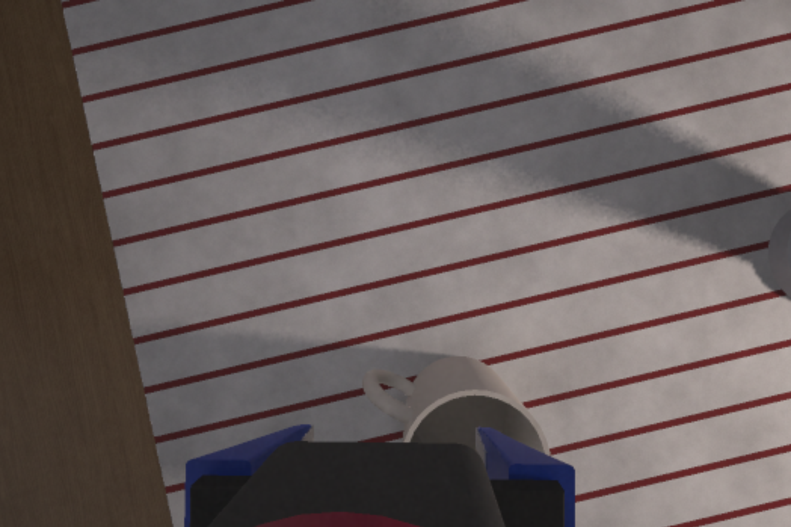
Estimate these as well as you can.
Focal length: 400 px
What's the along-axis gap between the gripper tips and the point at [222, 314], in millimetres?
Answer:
About 171 mm along the axis.
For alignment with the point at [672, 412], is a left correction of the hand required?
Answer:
No.
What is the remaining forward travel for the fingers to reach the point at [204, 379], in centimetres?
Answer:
I'd say 17.1 cm.
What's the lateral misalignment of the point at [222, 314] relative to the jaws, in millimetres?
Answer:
Probably 152 mm left.
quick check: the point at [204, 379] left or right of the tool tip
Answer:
Confirmed: left.
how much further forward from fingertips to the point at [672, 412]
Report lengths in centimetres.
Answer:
Close to 17.3 cm.
